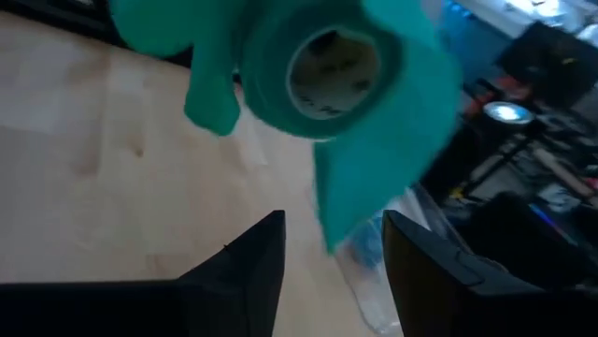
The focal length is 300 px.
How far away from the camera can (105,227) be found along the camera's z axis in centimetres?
27.2

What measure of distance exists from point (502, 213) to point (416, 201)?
72.39 inches

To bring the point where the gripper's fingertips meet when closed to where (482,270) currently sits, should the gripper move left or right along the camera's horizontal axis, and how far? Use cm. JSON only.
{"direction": "right", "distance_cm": 2.8}

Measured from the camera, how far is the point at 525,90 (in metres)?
2.58

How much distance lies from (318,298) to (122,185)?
240mm

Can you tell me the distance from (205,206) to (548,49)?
3061 millimetres

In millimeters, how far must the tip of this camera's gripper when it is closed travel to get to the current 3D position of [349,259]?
317

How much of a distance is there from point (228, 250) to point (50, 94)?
401mm

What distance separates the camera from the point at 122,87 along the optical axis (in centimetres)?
42.0

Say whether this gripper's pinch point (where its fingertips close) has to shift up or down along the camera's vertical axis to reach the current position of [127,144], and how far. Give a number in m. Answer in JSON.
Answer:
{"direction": "up", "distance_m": 0.049}

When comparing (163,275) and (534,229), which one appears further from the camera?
(534,229)

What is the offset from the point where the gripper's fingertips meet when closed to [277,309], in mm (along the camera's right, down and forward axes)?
(-34, 119, 193)

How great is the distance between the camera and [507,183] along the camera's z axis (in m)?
3.11

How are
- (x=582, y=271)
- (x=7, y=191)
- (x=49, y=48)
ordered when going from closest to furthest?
1. (x=7, y=191)
2. (x=49, y=48)
3. (x=582, y=271)

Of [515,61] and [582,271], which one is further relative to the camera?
[515,61]

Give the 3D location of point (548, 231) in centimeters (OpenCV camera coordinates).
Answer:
(137.1, 33.6, 166.6)

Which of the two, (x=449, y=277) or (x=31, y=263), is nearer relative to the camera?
(x=449, y=277)

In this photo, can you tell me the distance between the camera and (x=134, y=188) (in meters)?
0.32

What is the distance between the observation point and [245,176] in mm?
419

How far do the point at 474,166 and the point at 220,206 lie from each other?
94.6 centimetres

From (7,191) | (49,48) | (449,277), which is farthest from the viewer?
(49,48)

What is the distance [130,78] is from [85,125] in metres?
0.13

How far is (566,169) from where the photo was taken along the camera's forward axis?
2.45 meters

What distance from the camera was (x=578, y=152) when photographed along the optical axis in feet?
7.86

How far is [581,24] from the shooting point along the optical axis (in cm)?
343.4

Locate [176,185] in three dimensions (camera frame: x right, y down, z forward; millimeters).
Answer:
(-143, 17, 347)

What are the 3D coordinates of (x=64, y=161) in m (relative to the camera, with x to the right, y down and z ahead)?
(-0.234, -0.009, 0.297)
